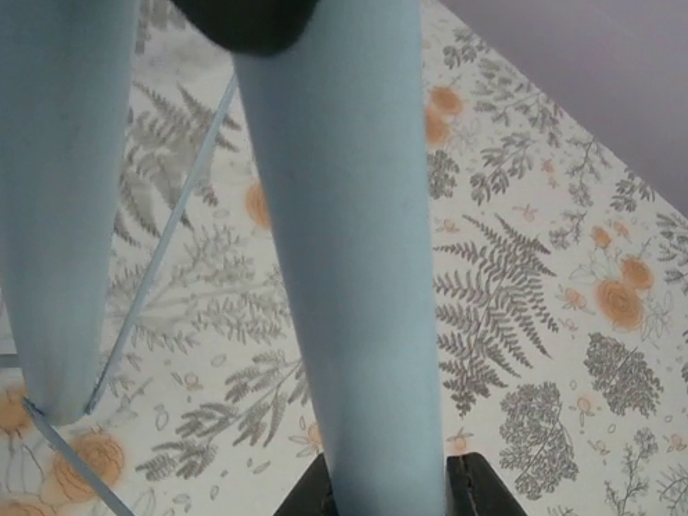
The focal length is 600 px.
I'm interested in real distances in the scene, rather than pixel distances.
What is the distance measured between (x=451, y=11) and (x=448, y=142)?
185mm

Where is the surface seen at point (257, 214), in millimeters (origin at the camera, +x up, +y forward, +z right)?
(25, 359, -50)

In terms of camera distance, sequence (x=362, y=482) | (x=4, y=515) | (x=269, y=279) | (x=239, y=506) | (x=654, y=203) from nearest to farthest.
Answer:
1. (x=362, y=482)
2. (x=4, y=515)
3. (x=239, y=506)
4. (x=269, y=279)
5. (x=654, y=203)

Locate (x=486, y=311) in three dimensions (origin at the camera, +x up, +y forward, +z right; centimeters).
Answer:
(-3.4, 37.6, 9.1)

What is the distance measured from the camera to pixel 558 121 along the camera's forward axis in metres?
0.513

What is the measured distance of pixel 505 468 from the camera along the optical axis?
323 millimetres

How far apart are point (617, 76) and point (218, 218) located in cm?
40.3

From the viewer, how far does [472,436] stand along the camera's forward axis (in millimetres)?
327

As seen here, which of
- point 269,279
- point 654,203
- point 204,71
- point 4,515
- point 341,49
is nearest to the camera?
point 341,49

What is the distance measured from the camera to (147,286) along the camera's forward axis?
1.030 feet

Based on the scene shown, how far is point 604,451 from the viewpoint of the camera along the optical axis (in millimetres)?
349

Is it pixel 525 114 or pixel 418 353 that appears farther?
pixel 525 114

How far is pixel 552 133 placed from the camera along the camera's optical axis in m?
0.501

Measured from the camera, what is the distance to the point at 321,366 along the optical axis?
0.063m

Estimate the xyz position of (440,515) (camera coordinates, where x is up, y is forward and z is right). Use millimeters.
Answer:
(-30, 69, 11)

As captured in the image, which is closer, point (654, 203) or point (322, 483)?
point (322, 483)

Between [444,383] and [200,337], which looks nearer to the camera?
[200,337]

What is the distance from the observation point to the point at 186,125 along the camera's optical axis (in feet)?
1.236

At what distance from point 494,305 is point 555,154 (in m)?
0.176

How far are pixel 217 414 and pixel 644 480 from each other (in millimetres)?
256

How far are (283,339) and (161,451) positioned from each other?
0.269ft

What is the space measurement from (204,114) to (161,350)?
0.161 meters

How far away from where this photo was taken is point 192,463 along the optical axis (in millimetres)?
275
